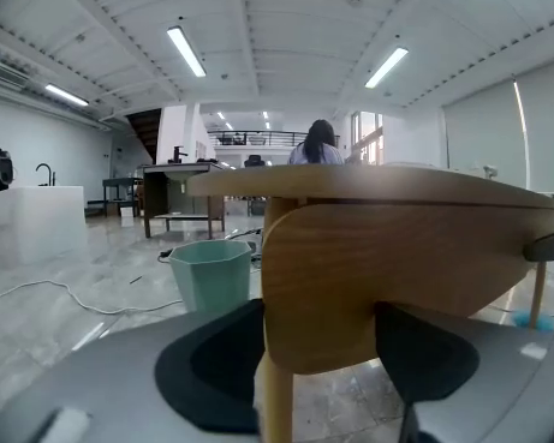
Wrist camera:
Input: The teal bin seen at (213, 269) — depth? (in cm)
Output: 42.7 centimeters
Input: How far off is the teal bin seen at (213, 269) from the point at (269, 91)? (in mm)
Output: 4438 millimeters
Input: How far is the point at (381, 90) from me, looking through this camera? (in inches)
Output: 119.9 inches
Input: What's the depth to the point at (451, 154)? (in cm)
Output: 256.3 centimeters
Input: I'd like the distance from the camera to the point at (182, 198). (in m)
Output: 1.985 meters
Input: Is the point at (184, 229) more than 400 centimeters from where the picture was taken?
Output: No
